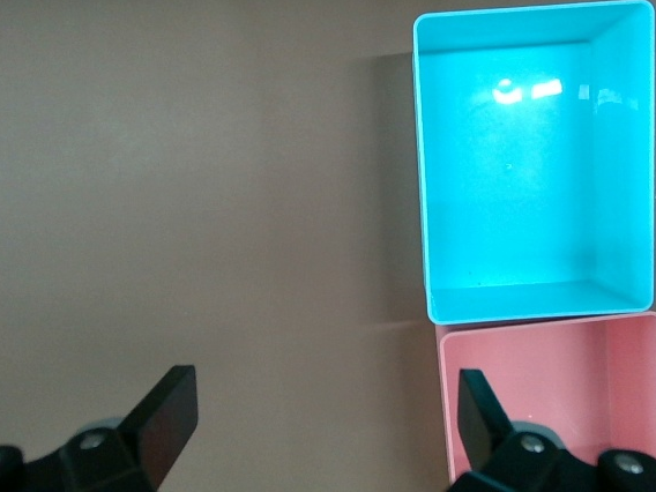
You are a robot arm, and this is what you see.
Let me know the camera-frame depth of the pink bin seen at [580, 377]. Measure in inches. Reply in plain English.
The z-distance from the camera to the pink bin seen at [580, 377] is 22.5 in.

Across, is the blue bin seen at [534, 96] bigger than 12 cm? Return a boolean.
True

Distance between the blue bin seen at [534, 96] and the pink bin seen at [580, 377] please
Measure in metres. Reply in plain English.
A string stretched from the blue bin seen at [534, 96] to the pink bin seen at [580, 377] would measure 0.362 m.

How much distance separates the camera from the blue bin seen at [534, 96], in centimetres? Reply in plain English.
From where the picture was taken, the blue bin seen at [534, 96] is about 54.6 cm away.

